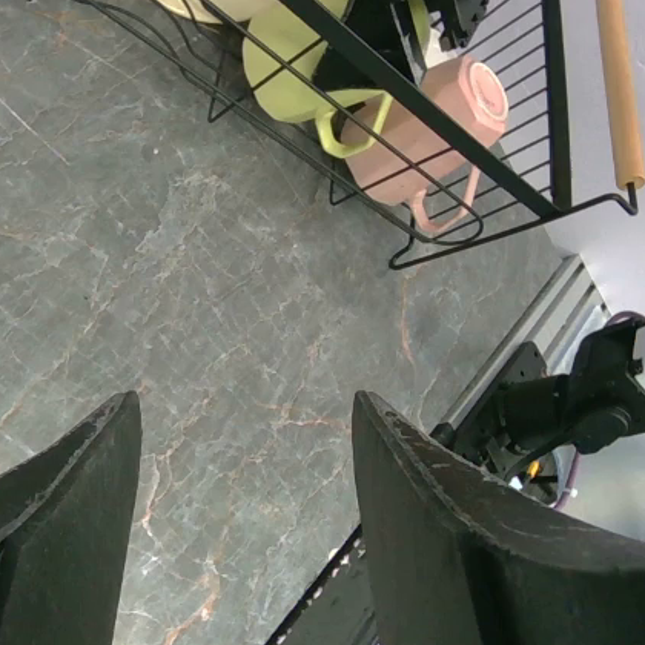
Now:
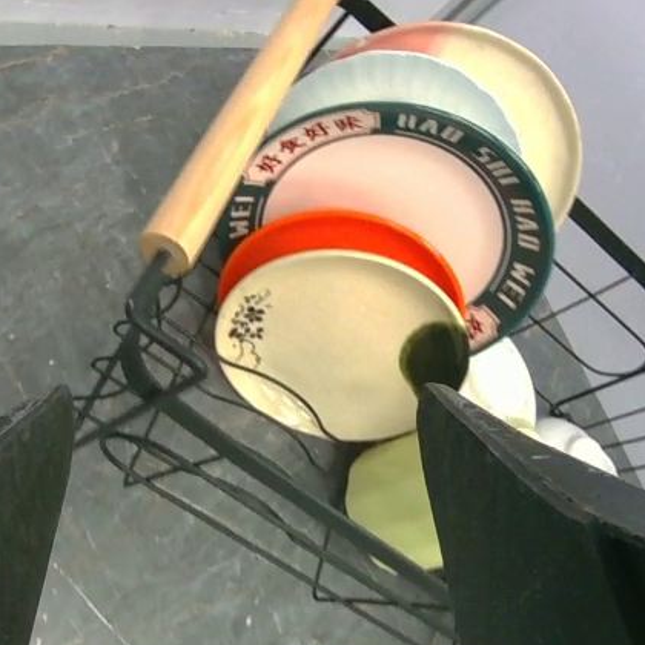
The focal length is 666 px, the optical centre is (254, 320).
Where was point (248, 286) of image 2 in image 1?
out of view
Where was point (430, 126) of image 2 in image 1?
out of view
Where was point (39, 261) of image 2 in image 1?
out of view
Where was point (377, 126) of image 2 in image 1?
out of view
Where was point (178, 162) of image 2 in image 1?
out of view
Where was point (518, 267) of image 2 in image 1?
out of view
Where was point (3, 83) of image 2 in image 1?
out of view
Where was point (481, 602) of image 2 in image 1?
on the gripper
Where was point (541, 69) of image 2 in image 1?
out of view
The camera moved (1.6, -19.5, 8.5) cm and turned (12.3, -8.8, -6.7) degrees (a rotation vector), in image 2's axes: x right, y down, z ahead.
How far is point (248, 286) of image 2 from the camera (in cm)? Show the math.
Same point in image 1: out of view, so can't triangulate
Estimated depth: about 38.1 cm
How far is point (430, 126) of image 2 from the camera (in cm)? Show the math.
Same point in image 1: out of view, so can't triangulate
Estimated depth: about 34.7 cm
